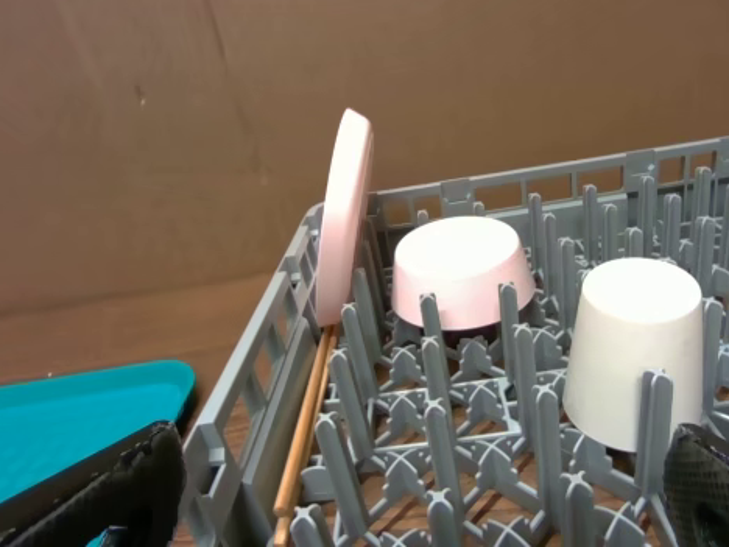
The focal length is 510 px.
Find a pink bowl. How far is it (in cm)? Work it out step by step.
Pixel: (460, 256)
Opposite edges: (393, 273), (530, 273)
Apparent size = 530 - 393 = 137 px
Real size ~ 10.5 cm
Depth = focal length * real size / apparent size = 510 * 10.5 / 137 = 39.1 cm
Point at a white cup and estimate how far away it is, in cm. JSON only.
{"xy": [639, 320], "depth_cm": 23.8}
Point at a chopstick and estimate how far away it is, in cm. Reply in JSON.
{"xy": [287, 499], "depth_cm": 27.0}
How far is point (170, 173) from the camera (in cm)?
57.7
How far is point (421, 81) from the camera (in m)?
0.548
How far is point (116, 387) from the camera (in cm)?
44.8
